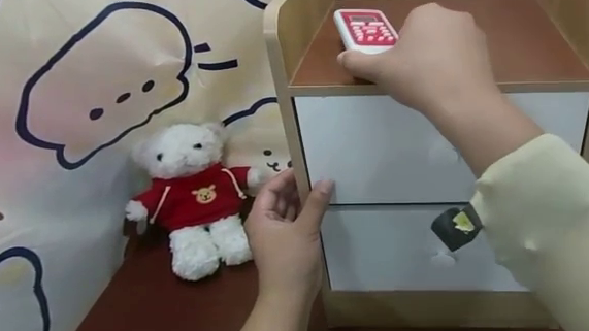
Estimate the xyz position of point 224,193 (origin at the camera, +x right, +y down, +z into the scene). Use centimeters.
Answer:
(-10.7, 4.7, 83.9)

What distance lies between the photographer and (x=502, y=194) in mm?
293

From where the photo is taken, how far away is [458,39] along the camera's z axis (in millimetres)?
343

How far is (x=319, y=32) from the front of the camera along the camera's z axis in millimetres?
559

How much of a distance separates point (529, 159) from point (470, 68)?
0.285 ft

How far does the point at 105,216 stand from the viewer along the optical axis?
810 millimetres

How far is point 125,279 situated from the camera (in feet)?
2.670

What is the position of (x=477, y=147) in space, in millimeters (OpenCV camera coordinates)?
(121, -12, 316)

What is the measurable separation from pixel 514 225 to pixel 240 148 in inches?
24.94

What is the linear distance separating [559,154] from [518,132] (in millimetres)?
31

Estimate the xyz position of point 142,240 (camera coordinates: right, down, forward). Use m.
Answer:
(-0.236, 0.128, 0.889)

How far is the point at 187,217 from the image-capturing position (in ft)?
2.724

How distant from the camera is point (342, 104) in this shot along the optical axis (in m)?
0.453

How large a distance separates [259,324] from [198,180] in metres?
0.401

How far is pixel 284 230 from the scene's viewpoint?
495mm

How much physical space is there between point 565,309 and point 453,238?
0.089 m

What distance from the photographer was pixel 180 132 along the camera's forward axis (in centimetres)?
82.5

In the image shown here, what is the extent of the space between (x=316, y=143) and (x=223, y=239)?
372mm
